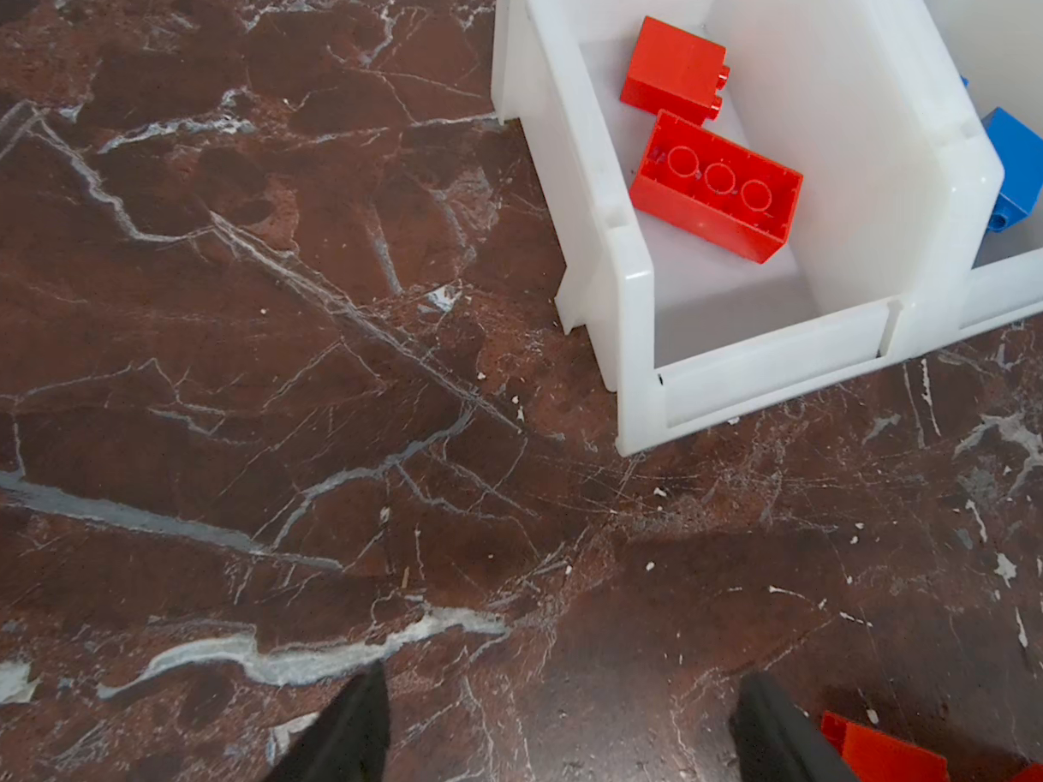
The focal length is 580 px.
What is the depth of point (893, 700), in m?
0.218
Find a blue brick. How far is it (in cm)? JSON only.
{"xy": [1023, 150], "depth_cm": 24.6}
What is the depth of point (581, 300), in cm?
20.8
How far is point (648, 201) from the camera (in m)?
0.236
